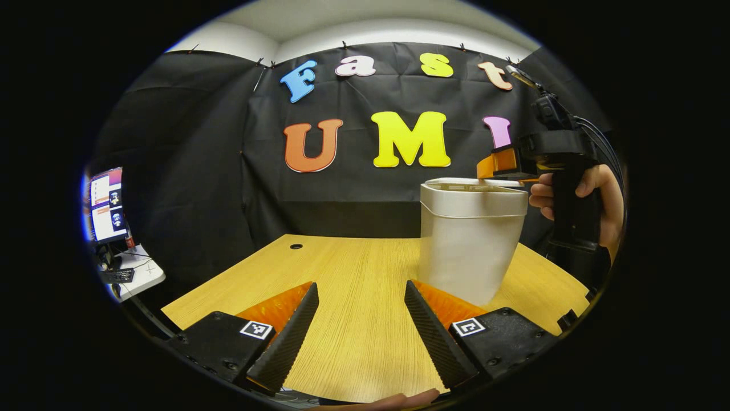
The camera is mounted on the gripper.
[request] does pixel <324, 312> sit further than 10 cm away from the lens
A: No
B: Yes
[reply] B
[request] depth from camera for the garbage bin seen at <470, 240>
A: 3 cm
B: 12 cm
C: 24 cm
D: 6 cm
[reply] C
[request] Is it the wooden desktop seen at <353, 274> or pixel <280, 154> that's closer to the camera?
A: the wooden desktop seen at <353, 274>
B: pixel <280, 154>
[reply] A
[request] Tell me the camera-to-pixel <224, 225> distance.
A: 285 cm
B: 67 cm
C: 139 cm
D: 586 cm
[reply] B
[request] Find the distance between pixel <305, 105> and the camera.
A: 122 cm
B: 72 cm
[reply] B
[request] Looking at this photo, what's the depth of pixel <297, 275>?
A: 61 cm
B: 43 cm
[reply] B
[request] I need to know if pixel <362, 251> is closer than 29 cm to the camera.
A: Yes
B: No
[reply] B
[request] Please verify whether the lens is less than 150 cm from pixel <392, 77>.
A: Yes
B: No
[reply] A
